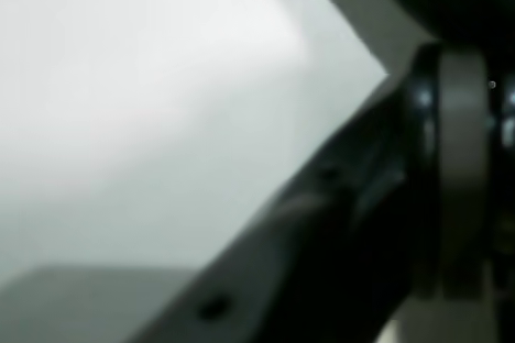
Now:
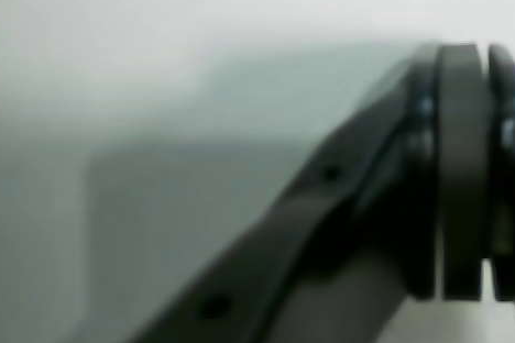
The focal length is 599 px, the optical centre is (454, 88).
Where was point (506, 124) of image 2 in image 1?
on the gripper
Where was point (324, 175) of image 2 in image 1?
on the gripper
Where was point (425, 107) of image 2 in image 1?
on the gripper
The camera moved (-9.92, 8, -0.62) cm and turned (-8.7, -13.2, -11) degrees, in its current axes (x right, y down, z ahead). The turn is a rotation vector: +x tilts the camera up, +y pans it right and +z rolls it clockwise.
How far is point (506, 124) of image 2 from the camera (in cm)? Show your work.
In image 1: it moves with the camera, so can't triangulate
Estimated depth ≈ 9.7 cm
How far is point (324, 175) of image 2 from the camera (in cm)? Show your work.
In image 1: it moves with the camera, so can't triangulate
Estimated depth ≈ 8.7 cm
